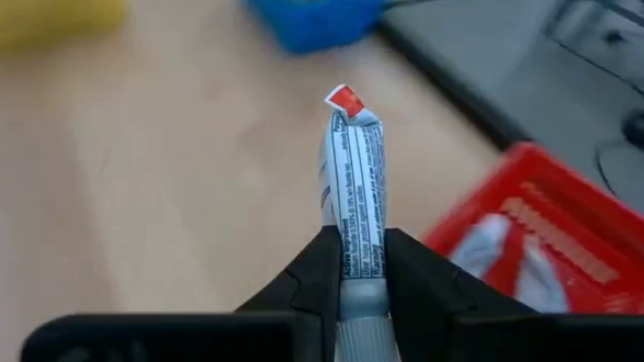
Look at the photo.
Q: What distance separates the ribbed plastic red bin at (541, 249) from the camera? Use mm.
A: 237
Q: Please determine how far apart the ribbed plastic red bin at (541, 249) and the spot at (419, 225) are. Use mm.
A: 81
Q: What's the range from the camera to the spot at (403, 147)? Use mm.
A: 296
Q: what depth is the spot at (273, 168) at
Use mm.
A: 265
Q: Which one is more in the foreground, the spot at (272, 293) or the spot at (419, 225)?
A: spot at (272, 293)
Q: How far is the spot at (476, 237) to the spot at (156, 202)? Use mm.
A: 201
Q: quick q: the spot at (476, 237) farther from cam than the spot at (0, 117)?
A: Nope.
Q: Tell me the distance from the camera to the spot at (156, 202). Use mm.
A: 235
